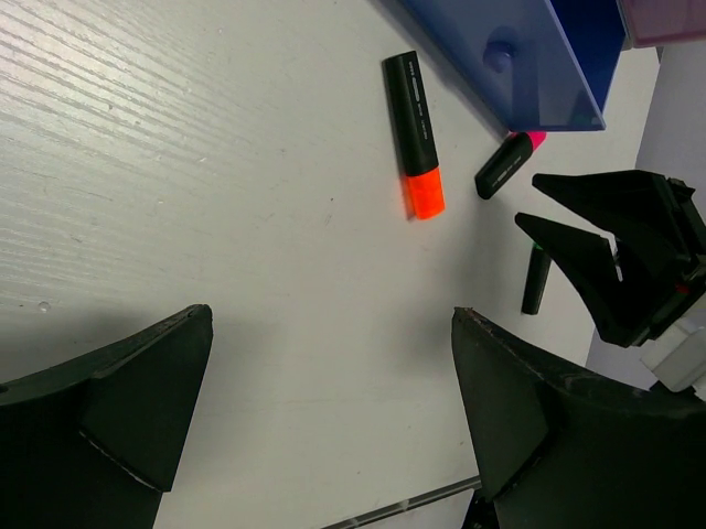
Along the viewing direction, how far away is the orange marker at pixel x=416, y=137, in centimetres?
27.3
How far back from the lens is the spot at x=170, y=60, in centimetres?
17.4
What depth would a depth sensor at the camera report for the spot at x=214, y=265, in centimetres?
20.5
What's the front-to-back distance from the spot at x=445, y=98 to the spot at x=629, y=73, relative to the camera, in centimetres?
30.1
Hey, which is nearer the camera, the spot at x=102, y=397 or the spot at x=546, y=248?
spot at x=102, y=397
